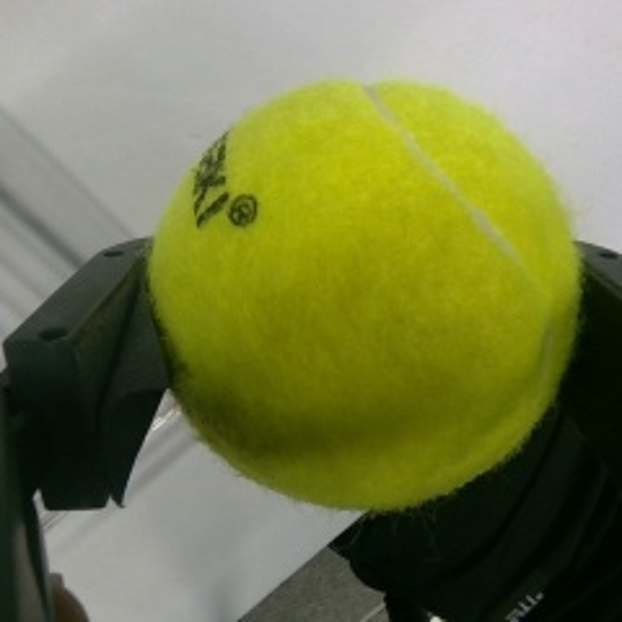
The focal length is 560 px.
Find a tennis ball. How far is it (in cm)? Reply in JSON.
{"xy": [364, 265], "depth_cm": 7.0}
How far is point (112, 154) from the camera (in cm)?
19.0
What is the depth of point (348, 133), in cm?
7.4
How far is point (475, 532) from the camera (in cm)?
31.0
